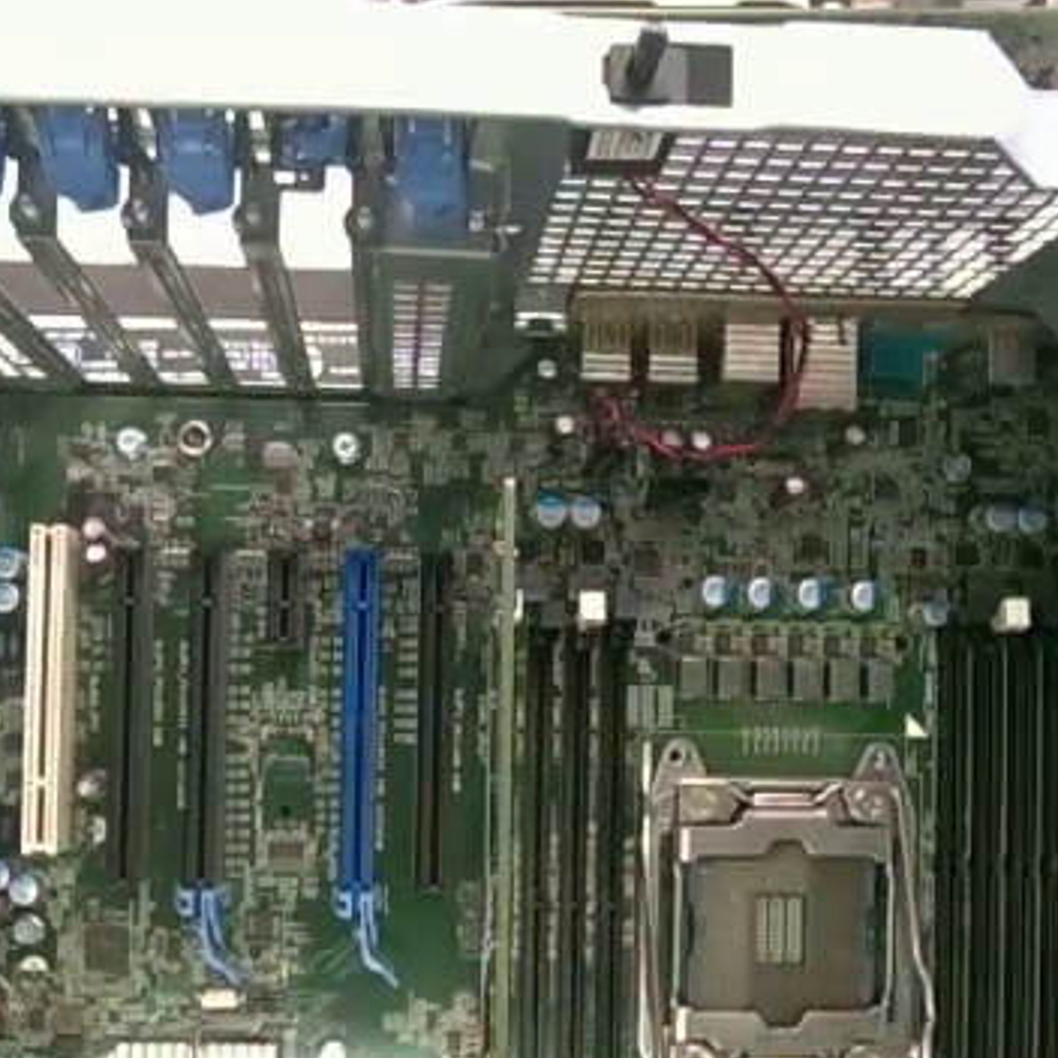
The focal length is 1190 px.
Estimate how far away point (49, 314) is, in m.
0.258
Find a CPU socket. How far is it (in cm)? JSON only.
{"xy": [785, 978], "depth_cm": 32.1}
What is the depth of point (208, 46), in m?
0.173
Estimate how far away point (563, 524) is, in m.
0.324
